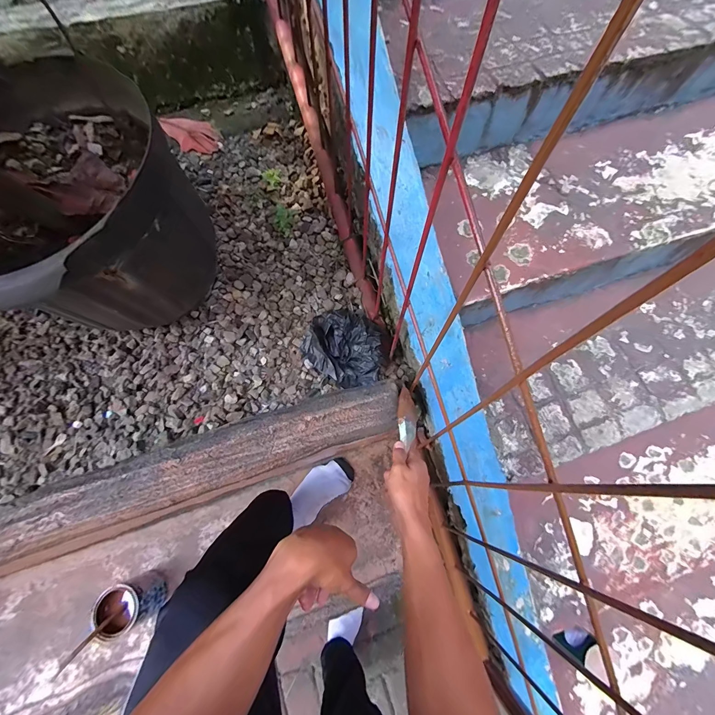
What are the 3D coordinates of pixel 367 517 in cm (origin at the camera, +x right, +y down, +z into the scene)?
(2.9, 44.4, 89.2)

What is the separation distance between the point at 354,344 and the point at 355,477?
41.4 cm

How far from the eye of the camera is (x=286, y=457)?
0.626 m

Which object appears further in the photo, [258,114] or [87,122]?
[258,114]

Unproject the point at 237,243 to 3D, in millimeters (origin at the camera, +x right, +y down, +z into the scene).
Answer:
(-326, -308, 871)

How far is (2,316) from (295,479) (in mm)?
885

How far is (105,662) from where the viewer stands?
0.785m

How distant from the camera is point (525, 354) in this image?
82.8cm

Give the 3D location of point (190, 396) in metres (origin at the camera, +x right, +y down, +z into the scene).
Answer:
(-0.394, 0.093, 0.758)

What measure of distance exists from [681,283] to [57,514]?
159.7 cm

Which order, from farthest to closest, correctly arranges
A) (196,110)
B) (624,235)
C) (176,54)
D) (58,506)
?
(196,110), (176,54), (624,235), (58,506)

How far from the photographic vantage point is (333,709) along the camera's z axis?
0.704 metres

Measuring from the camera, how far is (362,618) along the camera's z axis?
1.094 metres

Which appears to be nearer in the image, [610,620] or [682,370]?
[682,370]

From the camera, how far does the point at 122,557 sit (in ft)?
2.851

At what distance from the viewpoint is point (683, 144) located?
0.888m

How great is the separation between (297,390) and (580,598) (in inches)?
35.81

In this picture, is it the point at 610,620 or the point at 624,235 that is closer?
the point at 624,235

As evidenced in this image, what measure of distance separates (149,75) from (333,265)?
2.679 feet

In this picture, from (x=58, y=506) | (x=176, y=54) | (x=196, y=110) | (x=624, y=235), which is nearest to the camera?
(x=58, y=506)

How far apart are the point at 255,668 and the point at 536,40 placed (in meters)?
1.267

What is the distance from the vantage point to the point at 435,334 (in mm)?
716

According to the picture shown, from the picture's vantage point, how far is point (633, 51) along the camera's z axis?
744 millimetres
